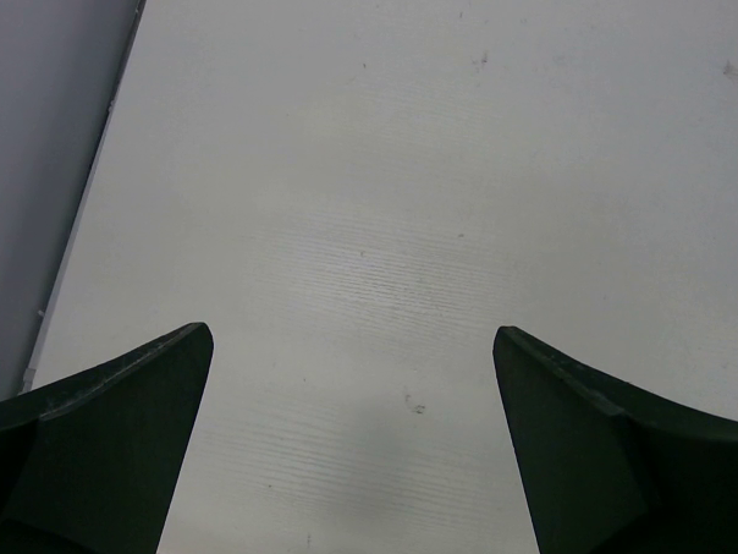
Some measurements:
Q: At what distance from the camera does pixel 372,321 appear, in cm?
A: about 35.1 cm
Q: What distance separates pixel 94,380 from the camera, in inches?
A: about 3.8 in
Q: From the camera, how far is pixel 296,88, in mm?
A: about 383 mm
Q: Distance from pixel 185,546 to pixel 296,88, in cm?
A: about 35.2 cm
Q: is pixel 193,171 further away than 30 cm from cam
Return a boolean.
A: true
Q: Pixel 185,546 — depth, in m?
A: about 0.334 m
